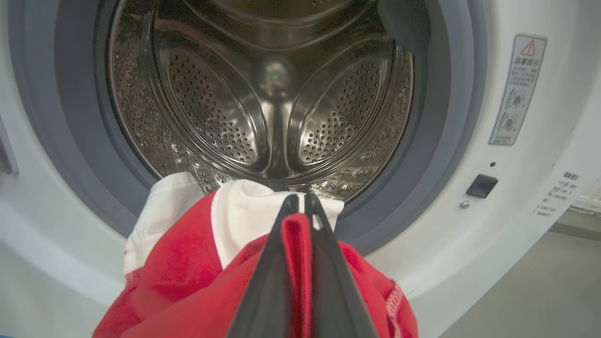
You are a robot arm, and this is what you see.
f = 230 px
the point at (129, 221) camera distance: 22.3 centimetres
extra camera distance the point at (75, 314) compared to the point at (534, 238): 3.7 centimetres
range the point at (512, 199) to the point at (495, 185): 2.0 centimetres
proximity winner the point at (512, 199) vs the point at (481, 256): the point at (512, 199)
